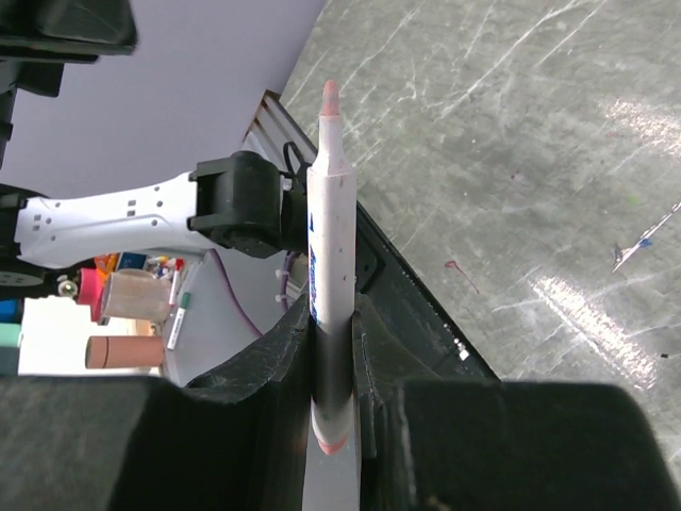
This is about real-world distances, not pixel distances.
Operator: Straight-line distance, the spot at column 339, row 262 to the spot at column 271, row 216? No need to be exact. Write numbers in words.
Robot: Two hundred seventy-eight millimetres
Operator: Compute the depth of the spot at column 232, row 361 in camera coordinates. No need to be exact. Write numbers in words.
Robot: Eighty-seven millimetres
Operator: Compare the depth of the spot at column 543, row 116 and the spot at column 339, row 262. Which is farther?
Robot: The spot at column 543, row 116
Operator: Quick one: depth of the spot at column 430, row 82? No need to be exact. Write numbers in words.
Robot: Three hundred ninety-two millimetres
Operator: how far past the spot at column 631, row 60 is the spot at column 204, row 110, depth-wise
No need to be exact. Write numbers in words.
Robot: Three hundred sixty-two millimetres
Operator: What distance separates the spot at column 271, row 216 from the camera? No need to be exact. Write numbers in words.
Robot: Three hundred seventy-seven millimetres
